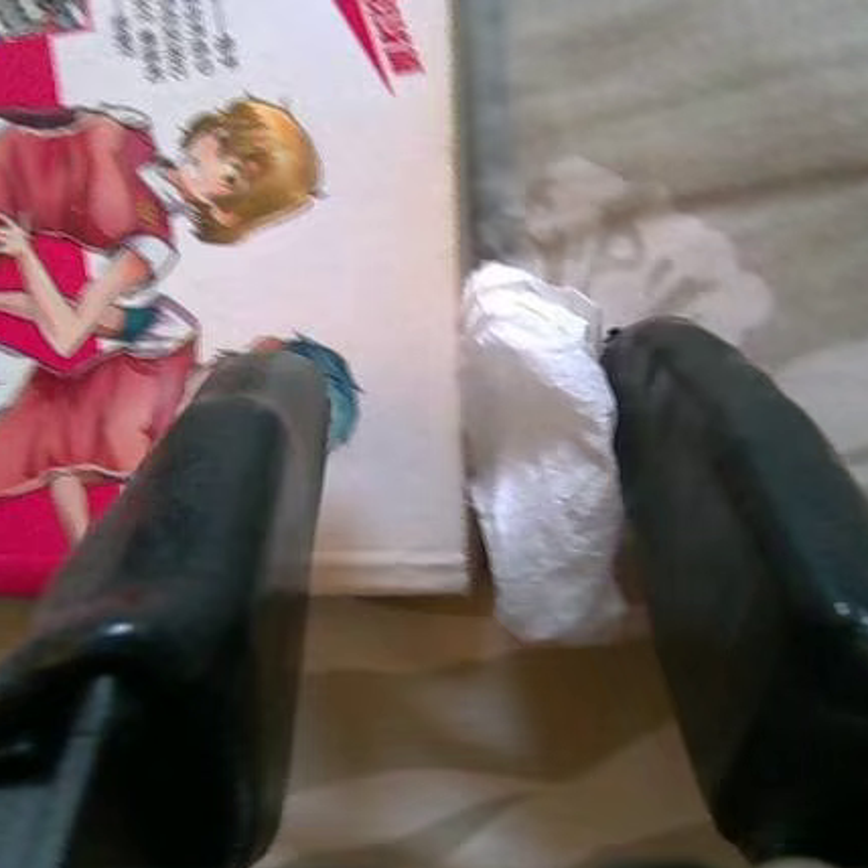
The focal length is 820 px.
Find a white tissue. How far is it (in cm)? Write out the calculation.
Position in the image: (534, 386)
Endpoints: (528, 275), (555, 639)
Span in pixels = √((555 - 528)² + (639 - 275)²) = 365 px
True span ≈ 5.0 cm
Distance = focal length × true span / span in pixels = 820 × 5.0 / 365 = 11.2 cm
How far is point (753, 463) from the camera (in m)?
0.074
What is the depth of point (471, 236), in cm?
11.8
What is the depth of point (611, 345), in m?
0.111
